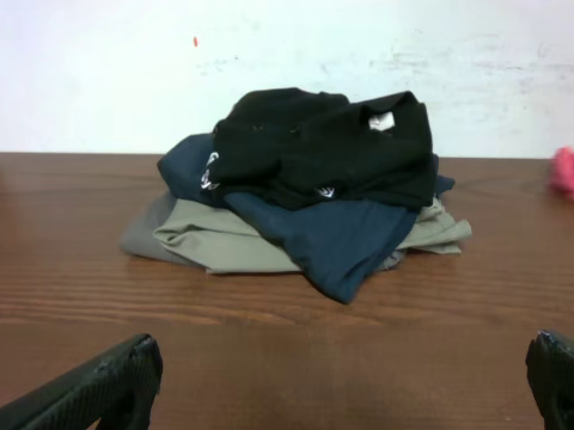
The off-center distance of the small white tag at pixel (382, 121) from the gripper centerline is 1.5 inches to the right.
Counting only the direction the gripper points, the small white tag at pixel (382, 121) is ahead of the jaw tips by 14.0 inches.
